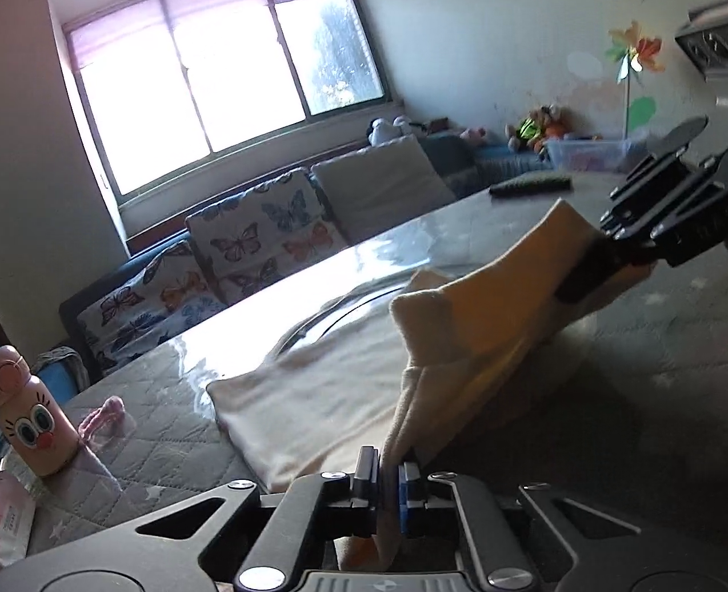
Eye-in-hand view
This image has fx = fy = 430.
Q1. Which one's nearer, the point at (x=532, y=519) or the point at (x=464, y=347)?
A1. point at (x=532, y=519)

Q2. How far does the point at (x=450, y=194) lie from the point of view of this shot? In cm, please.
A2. 212.0

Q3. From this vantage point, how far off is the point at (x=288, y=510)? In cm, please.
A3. 7.8

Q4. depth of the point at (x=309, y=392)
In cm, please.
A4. 35.8

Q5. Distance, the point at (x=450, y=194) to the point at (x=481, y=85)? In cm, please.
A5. 79.0

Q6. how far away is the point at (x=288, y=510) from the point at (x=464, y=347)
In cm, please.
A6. 10.9

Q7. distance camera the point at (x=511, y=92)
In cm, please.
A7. 207.8

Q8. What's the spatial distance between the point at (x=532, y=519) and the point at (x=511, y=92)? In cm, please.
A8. 245.6

